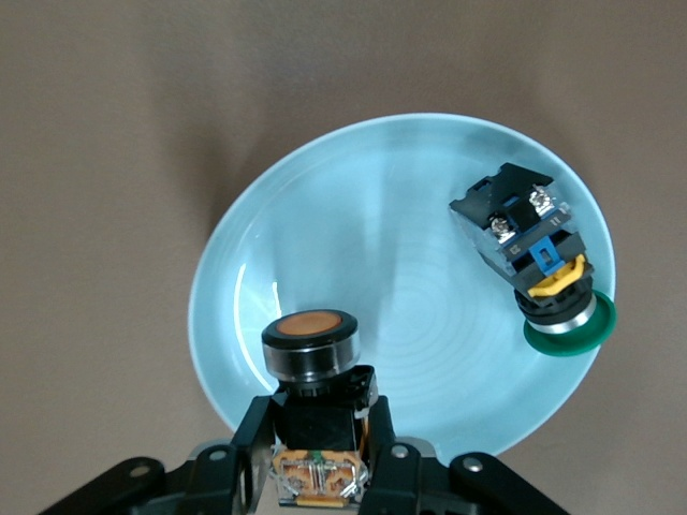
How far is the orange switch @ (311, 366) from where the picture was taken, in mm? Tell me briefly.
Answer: Roughly 137 mm from the viewpoint.
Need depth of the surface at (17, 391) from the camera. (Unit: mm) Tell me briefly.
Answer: It's about 196 mm away.
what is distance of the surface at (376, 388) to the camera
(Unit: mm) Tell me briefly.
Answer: Estimated at 156 mm.
